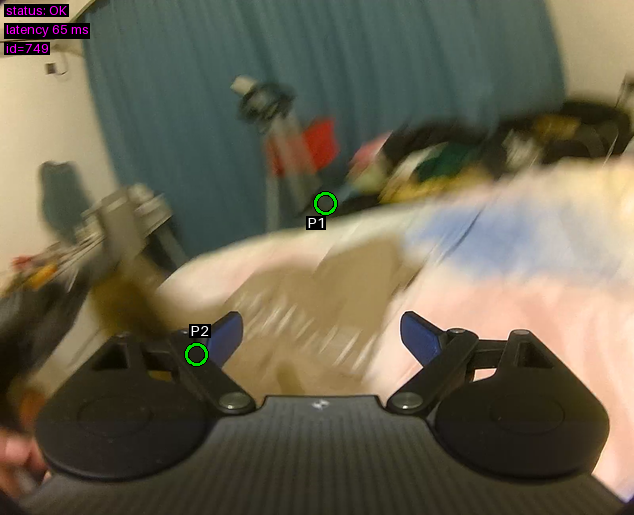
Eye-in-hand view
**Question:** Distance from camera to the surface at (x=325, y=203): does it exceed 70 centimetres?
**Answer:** Yes.

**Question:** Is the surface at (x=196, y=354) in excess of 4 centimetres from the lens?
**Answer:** Yes.

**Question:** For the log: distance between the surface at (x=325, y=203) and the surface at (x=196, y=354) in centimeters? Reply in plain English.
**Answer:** From the surface at (x=325, y=203) to the surface at (x=196, y=354) it is 142.5 centimetres.

